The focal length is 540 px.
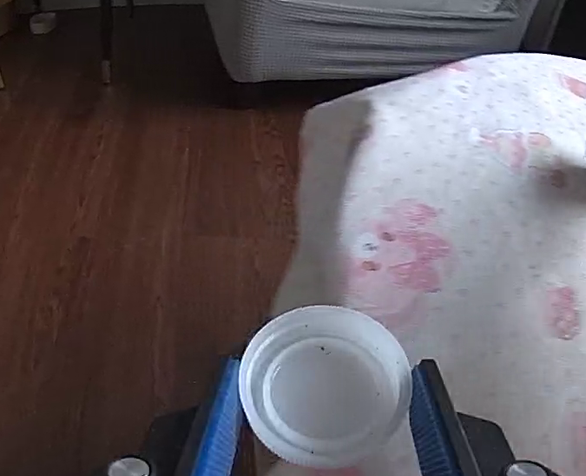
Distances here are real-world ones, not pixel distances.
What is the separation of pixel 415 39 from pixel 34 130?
0.848 m

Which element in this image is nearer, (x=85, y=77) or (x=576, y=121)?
(x=576, y=121)

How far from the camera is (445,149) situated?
10.65 inches

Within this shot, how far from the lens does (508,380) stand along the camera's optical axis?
18.0 cm

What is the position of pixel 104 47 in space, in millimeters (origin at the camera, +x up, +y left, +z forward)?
(446, 448, 1149)

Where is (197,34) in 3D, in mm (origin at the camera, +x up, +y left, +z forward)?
(565, 271, 1400)

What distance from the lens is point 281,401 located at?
125mm

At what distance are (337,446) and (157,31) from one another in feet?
4.864

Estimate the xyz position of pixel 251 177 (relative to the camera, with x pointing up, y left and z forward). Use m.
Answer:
(0.115, 0.080, 1.019)

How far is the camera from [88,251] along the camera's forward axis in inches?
34.09

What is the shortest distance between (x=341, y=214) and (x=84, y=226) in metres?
0.779

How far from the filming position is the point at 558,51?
144.1 centimetres

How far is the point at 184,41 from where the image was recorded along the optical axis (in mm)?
1370

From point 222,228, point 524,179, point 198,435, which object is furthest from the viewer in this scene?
point 222,228

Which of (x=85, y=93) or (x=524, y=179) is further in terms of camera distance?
(x=85, y=93)

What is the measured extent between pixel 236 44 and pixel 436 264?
886 millimetres

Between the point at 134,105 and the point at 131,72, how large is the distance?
0.154 meters

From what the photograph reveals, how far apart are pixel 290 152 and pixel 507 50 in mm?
563

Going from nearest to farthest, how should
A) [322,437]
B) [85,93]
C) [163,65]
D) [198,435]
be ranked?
1. [198,435]
2. [322,437]
3. [85,93]
4. [163,65]

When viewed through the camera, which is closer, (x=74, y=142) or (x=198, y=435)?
(x=198, y=435)

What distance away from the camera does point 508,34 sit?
1079mm

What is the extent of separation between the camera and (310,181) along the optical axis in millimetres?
311

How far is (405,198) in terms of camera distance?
0.241 metres
